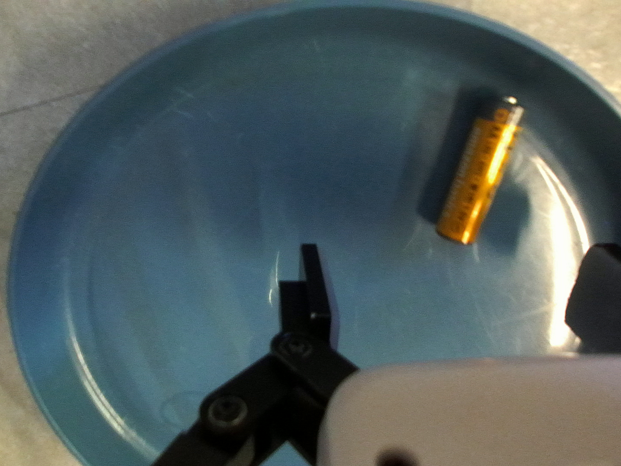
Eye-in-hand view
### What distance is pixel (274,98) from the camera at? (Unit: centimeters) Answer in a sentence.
From where the picture was taken, pixel (274,98) is about 15.9 cm away.

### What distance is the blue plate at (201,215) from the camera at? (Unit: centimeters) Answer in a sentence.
From where the picture was taken, the blue plate at (201,215) is about 17.5 cm away.

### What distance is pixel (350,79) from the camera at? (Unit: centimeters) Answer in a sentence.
From where the picture was taken, pixel (350,79) is about 15.7 cm away.

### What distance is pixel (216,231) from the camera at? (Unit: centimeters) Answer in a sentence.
From where the picture was taken, pixel (216,231) is about 17.7 cm away.

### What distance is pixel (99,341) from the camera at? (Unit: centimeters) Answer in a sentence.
From where the picture was taken, pixel (99,341) is about 19.4 cm away.

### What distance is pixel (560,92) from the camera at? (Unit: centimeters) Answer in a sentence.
From where the picture was taken, pixel (560,92) is about 14.7 cm away.

